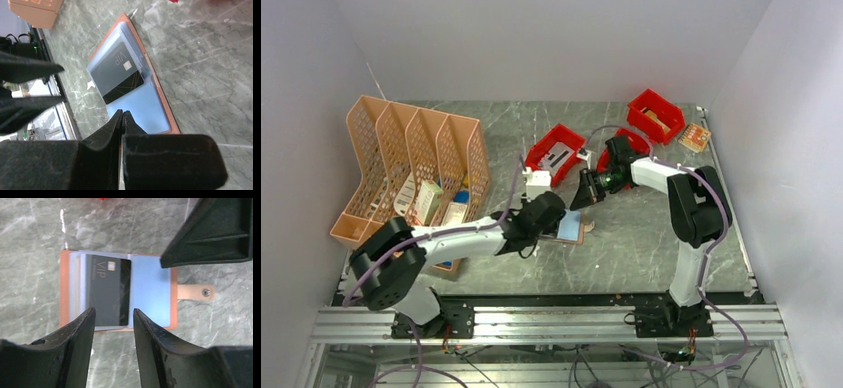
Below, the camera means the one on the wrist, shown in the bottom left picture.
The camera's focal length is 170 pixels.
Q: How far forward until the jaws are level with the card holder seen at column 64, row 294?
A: 0.052 m.
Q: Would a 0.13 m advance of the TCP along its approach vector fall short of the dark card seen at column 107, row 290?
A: No.
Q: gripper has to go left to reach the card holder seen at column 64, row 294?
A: Yes.
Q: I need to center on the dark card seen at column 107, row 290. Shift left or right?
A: Left.
